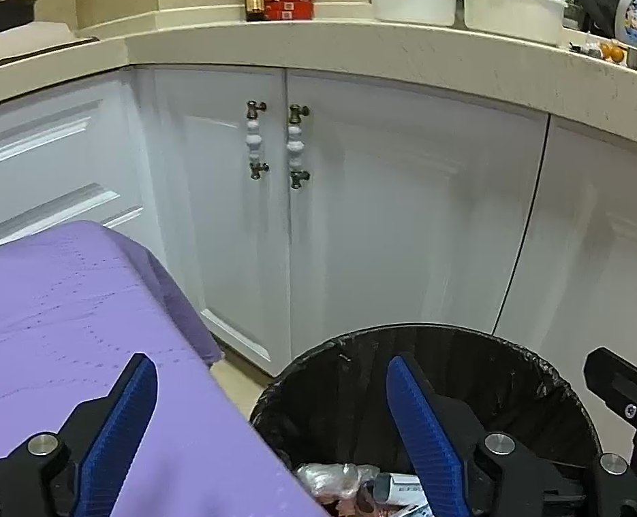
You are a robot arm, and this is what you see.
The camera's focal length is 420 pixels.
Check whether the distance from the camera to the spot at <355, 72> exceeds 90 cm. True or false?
False
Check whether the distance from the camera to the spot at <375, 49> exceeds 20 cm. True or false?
True
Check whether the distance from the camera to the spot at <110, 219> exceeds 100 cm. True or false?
False
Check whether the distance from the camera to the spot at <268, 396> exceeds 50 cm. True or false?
False
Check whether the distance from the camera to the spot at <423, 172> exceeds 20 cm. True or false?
True
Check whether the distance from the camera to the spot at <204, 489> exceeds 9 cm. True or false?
True
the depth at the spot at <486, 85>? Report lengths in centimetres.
I'd estimate 35.1 cm.
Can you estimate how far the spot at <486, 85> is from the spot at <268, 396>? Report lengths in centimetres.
Somewhere around 33.5 cm.
